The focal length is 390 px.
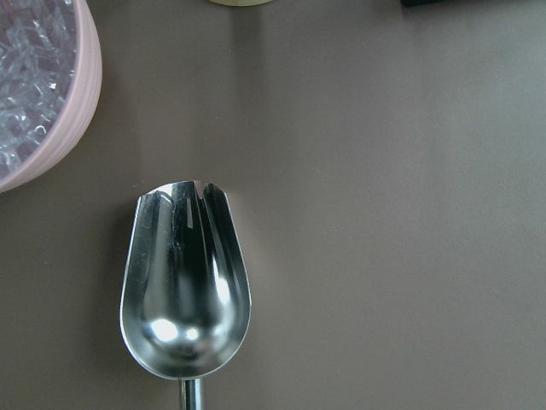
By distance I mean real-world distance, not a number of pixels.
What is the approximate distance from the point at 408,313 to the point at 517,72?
21.5 centimetres

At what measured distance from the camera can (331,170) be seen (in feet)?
1.065

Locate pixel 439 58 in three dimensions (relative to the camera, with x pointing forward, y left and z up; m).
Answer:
(0.321, -0.135, 0.118)

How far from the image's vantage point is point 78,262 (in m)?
0.331

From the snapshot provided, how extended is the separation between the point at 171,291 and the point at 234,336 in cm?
5.9

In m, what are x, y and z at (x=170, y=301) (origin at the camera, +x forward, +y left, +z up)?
(0.302, 0.080, -0.075)

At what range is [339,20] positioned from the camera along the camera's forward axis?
1.061 feet

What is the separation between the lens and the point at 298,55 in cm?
32.5

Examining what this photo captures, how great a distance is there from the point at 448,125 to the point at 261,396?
27.1cm

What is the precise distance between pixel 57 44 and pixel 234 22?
135mm

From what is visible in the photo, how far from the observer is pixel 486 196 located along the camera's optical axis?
321mm

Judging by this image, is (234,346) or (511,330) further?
(511,330)

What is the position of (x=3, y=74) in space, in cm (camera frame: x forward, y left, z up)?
(28.9, 19.9, 9.5)

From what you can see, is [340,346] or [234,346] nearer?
[234,346]

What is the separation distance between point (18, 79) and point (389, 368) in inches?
14.32

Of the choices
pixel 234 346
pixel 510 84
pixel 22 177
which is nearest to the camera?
pixel 22 177

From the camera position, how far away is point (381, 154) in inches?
12.72

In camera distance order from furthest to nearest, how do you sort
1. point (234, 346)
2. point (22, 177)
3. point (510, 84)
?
1. point (510, 84)
2. point (234, 346)
3. point (22, 177)

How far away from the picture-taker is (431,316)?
0.323 meters

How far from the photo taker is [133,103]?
329mm

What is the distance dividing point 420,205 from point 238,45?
0.652 feet

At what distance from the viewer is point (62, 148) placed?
267 mm

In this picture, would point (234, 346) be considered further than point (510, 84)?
No
